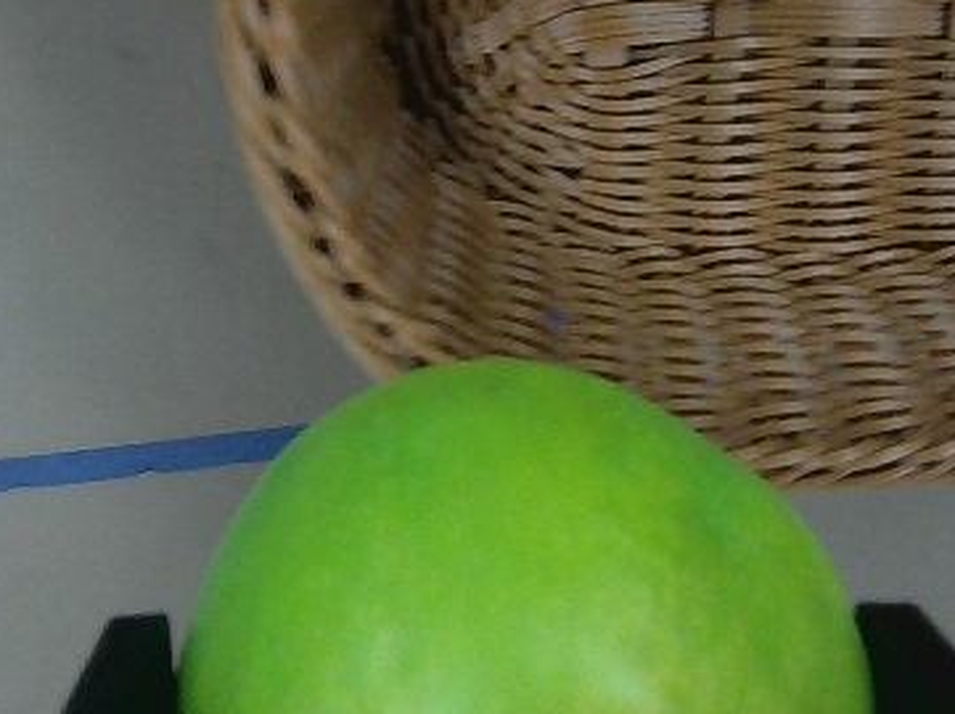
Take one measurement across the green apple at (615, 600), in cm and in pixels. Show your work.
Actual size ≈ 7.9 cm
Edges: (199, 600), (847, 600)
Size in pixels = 847 - 199 = 648 px
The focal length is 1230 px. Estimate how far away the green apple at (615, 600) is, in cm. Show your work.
Depth = focal length · actual size / size in pixels = 1230 · 7.9 / 648 = 15.0 cm
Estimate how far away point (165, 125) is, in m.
0.322
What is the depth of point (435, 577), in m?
0.139
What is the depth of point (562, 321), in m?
0.310
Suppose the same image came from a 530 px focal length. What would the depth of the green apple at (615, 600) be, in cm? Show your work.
Depth = focal length · actual size / size in pixels = 530 · 7.9 / 648 = 6.5 cm
